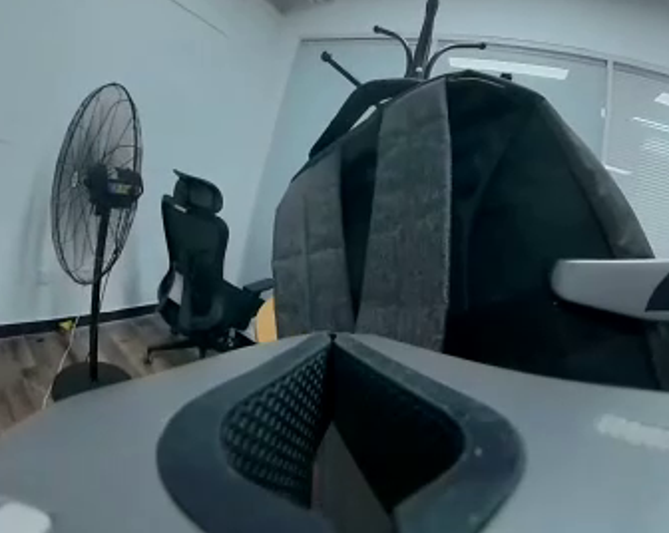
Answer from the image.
In terms of distance to the camera, which is greater: the spot at column 239, row 32 or the spot at column 425, row 52?
1) the spot at column 239, row 32
2) the spot at column 425, row 52
Answer:
1) the spot at column 239, row 32
Please determine how far apart the spot at column 446, row 16 and the spot at column 132, row 239 are.
1) 5.0 metres
2) 2.5 metres
Answer:
2) 2.5 metres
So how far away from us is the spot at column 289, row 14 in this picture?
1) 1.9 metres
2) 0.9 metres
3) 4.1 metres
4) 8.8 metres
Answer:
1) 1.9 metres
